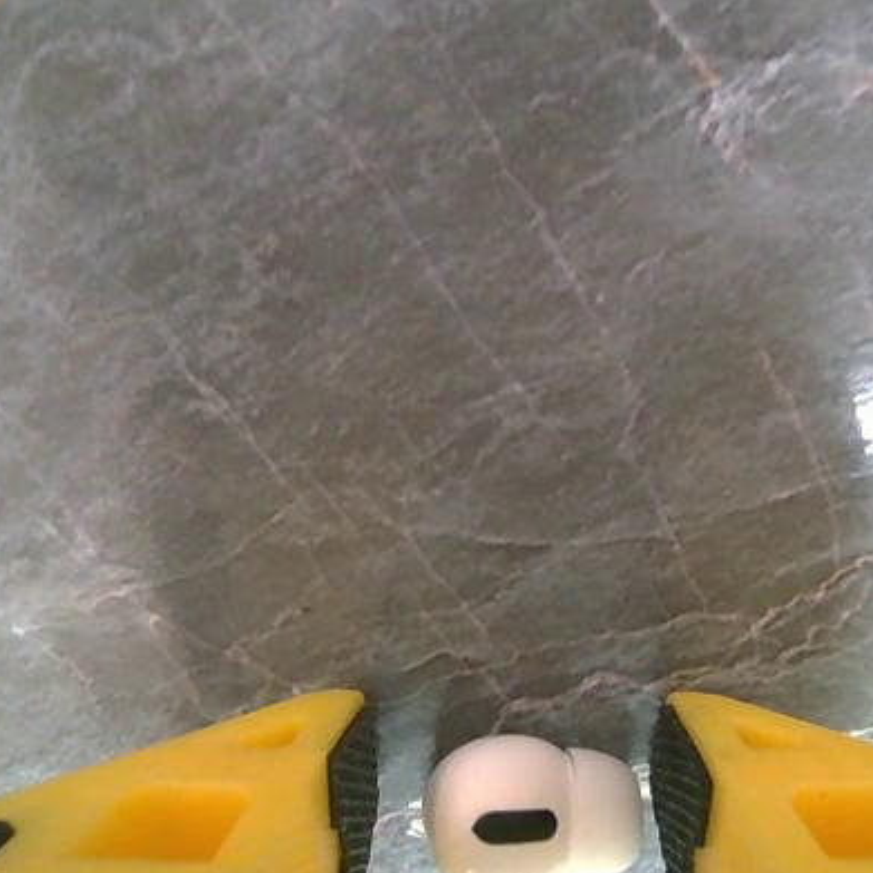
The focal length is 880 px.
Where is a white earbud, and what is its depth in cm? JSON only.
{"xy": [525, 822], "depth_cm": 8.3}
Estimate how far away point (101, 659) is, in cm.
9.2
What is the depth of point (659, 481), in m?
0.080
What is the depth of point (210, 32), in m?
0.067
